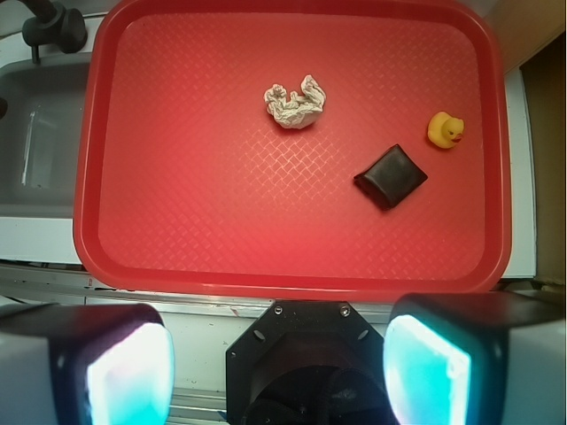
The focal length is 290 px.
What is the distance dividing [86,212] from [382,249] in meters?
0.295

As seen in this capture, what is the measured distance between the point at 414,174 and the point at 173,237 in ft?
0.784

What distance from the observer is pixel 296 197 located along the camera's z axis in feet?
0.953

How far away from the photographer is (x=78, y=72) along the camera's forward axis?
32.1cm

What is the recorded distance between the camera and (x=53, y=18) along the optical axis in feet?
0.931

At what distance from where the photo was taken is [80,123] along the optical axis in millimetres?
318

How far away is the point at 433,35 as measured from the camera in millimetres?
299

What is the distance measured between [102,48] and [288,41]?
0.197 m

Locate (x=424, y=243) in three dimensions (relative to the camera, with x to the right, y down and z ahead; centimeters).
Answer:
(15.4, 2.7, 28.5)

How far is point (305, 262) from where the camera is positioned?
0.286 meters

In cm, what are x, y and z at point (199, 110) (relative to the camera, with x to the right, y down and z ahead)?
(-7.1, -10.9, 29.7)

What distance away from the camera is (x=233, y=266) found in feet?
0.941

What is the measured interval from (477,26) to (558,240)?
0.237 metres

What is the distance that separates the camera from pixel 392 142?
11.49 inches

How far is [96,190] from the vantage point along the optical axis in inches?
11.41

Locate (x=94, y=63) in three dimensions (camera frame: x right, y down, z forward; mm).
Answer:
(-185, -162, 293)

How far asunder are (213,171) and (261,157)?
2.00 inches

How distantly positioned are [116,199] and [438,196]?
1.068ft
